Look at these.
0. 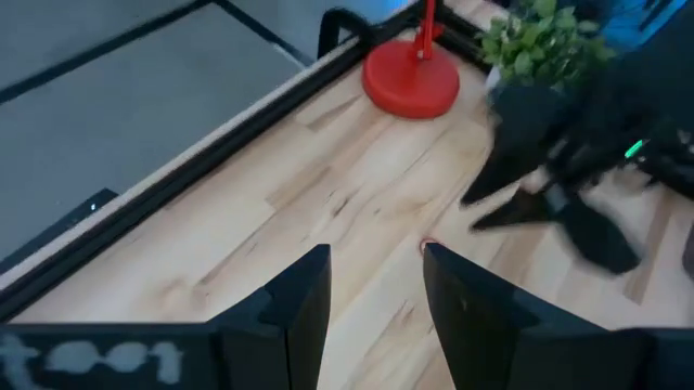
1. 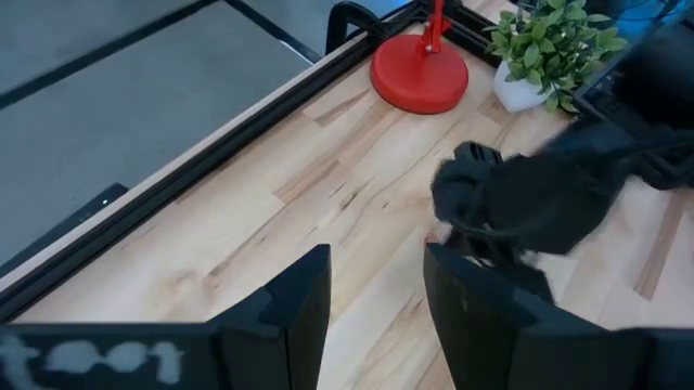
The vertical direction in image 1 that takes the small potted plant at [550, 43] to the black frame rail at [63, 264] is down.
